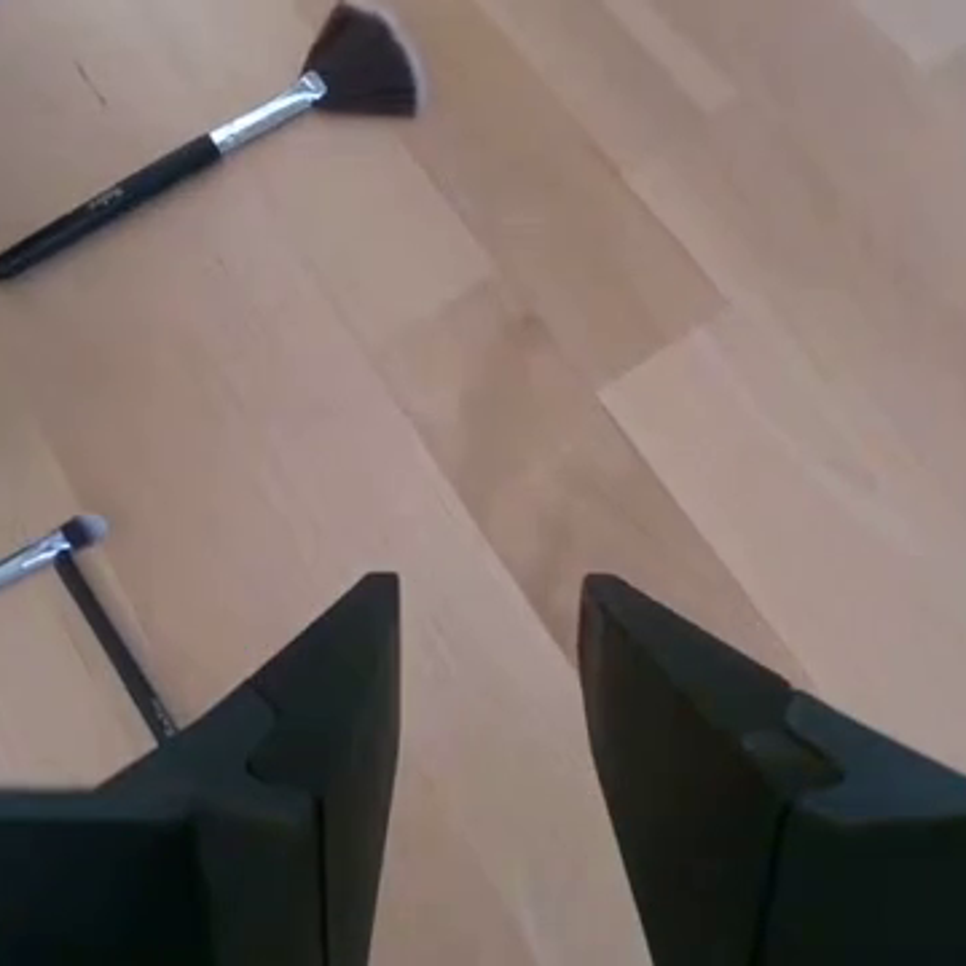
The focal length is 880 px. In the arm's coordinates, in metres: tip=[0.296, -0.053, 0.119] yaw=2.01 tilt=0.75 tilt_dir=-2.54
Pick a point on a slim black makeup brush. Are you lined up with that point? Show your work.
Slim black makeup brush: pixel (358, 79)
Where the gripper would land if lowered straight down: (522, 739)
Error right in the picture ≈ -0.044 m
Error up in the picture ≈ 0.206 m
Picture right, in the arm's axes = (cos(yaw), sin(yaw)) = (cos(2.01), sin(2.01)) = (-0.425, 0.905)
Picture up, in the arm's axes = (-sin(yaw), cos(yaw)) = (-0.905, -0.425)
Move = error right × picture right + error up × picture up = -0.044 × (-0.425, 0.905) + 0.206 × (-0.905, -0.425) = (-0.168, -0.127) m
Target = tip + move = (0.296, -0.053) + (-0.168, -0.127) = (0.128, -0.180) m
Length of the move = √((-0.168)² + (-0.127)²) = 0.211 m
Lined up (within 0.02 m)? 0.211 ≥ 0.02, so no
